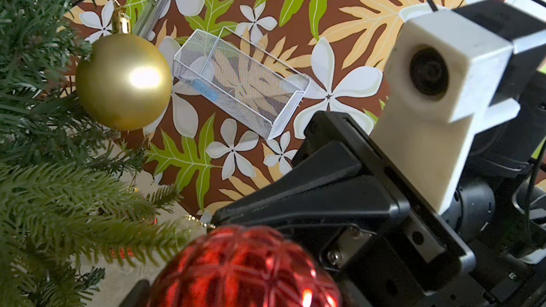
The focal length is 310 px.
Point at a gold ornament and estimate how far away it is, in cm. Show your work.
Position in the image: (124, 78)
Opposite edges: (84, 108), (154, 45)
Apparent size = sqrt((154 - 84)^2 + (108 - 45)^2) = 94 px
Physical size ≈ 5.3 cm
Depth = focal length * physical size / apparent size = 310 * 5.3 / 94 = 17.5 cm
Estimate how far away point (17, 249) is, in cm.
14.7
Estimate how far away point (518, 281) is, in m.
0.379
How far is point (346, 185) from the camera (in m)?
0.146
